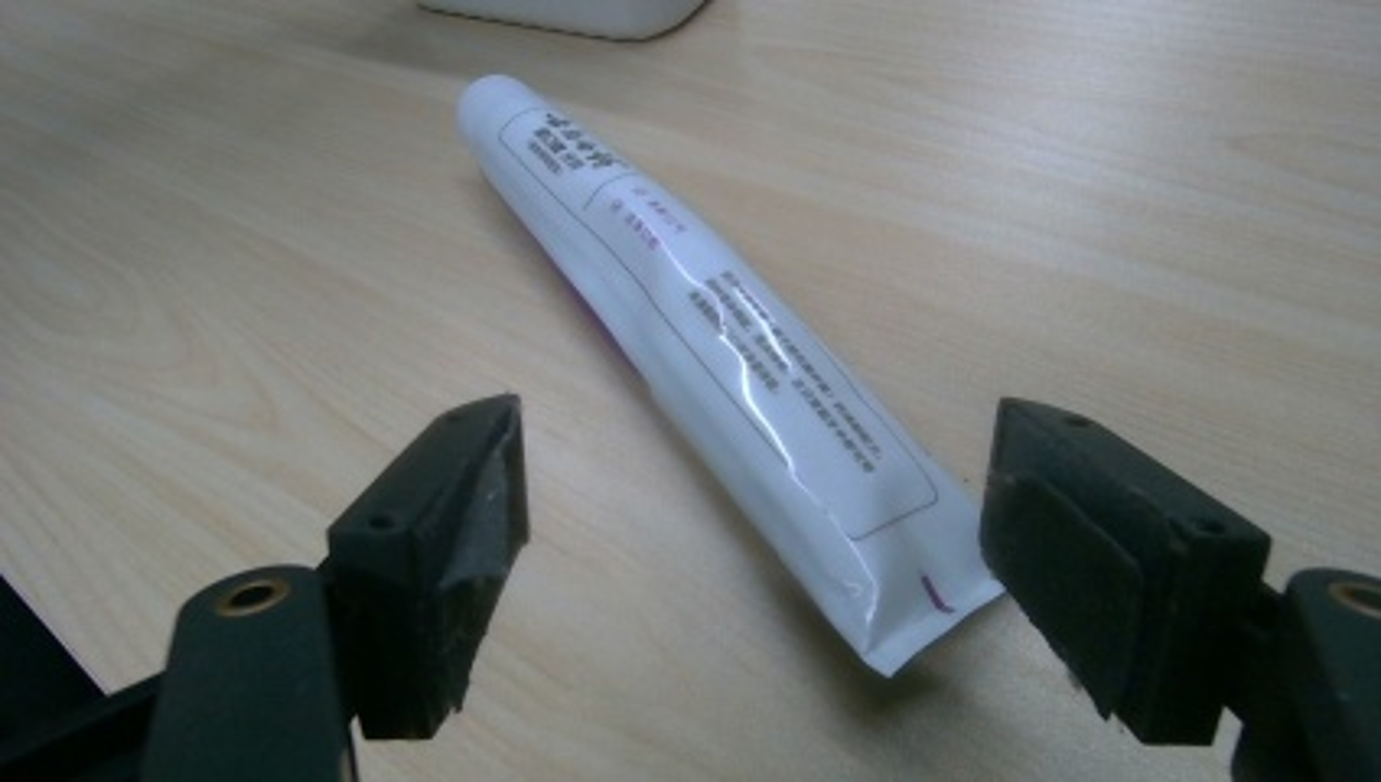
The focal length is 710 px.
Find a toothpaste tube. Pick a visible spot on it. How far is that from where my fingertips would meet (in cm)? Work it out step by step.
Where the fingertips would meet: at (745, 432), depth ~ 11.2 cm
Toothpaste tube: at (864, 516), depth ~ 11.8 cm
Forward = object depth - fingertip depth = 11.8 - 11.2 = 0.6 cm
Right of the fingertips ~ 2.0 cm
Down from the fingertips ~ 1.4 cm
Total distance = sqrt(forward**2 + right**2 + down**2) = sqrt(0.6**2 + 2.0**2 + 1.4**2) = 2.5 cm
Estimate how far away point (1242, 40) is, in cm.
20.8
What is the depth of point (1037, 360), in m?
0.158
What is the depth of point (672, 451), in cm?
15.9
